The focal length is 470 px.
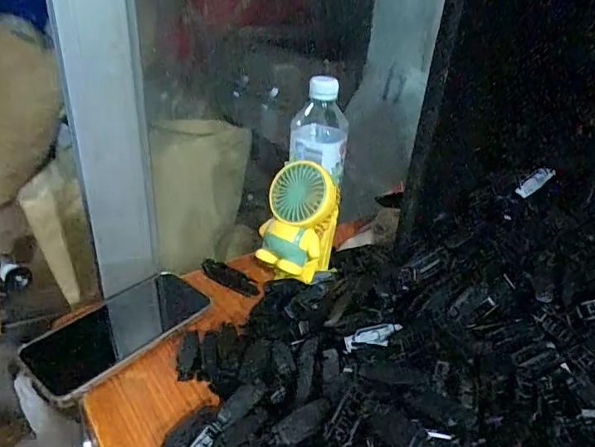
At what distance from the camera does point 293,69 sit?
0.688 metres

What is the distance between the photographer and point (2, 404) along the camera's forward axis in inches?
42.27

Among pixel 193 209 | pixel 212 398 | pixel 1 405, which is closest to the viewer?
pixel 212 398

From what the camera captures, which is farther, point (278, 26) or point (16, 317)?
point (16, 317)

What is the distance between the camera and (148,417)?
0.373 meters

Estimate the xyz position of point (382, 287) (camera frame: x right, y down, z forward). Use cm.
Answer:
(7.8, 5.9, 42.7)

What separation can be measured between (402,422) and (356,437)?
0.106ft

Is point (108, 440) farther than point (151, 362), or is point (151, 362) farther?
point (151, 362)

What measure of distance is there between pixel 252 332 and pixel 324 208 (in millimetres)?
135

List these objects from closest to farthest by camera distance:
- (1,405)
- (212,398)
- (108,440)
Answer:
(108,440) → (212,398) → (1,405)

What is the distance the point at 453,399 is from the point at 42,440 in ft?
2.720

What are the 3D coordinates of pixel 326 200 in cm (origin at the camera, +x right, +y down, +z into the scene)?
(2.8, -2.2, 44.4)

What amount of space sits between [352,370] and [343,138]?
29.2 cm

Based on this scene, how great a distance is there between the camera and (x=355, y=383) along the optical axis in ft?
1.092

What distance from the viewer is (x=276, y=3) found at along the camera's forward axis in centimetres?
42.7

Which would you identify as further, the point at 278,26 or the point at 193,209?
the point at 193,209

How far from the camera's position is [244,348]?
41.8 centimetres

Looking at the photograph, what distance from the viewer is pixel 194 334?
0.445 metres

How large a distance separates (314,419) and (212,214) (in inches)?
22.91

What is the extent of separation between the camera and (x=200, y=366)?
40.9cm

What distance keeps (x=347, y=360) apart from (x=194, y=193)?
0.465 m

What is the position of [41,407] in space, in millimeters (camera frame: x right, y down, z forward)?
(-460, 331, 837)

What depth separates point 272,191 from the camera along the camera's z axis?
46.8 centimetres
